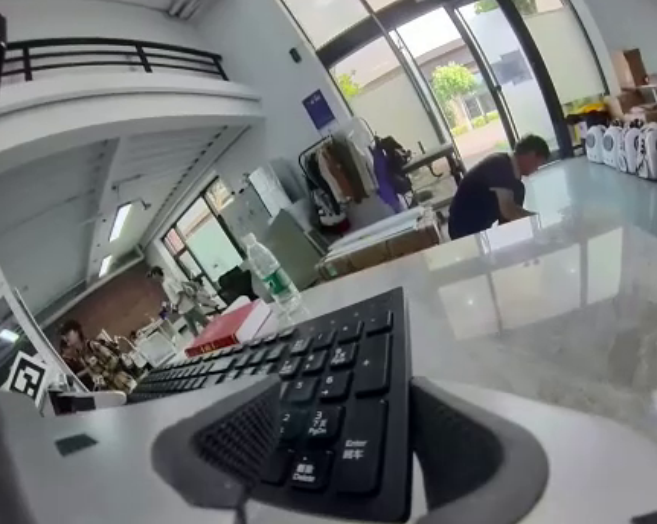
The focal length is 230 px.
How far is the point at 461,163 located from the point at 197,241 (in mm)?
5319

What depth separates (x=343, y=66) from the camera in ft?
8.417

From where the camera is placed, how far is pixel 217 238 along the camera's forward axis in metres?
4.653

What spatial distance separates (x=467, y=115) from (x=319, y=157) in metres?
1.991

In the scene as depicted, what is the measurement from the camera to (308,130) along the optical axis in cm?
282.5

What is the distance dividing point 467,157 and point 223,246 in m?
4.682

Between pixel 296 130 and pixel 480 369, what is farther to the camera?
pixel 296 130

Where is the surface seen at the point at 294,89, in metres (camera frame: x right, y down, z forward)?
(-0.470, -2.299, 2.631)

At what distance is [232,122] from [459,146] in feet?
10.156

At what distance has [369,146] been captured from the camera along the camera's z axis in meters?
2.451

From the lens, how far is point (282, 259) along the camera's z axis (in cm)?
318.6

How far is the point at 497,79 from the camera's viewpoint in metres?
1.939

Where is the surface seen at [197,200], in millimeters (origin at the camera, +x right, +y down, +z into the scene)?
(-2751, -1286, 4405)

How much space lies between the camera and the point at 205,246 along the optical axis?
4878 millimetres

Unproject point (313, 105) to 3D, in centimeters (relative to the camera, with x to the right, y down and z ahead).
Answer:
(-21.8, -204.0, 266.8)

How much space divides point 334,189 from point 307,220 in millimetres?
582

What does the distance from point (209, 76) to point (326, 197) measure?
8.379 ft

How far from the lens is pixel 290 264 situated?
314.8 cm

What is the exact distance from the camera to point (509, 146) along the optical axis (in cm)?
229.4

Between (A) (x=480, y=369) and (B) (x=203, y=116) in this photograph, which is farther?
(B) (x=203, y=116)
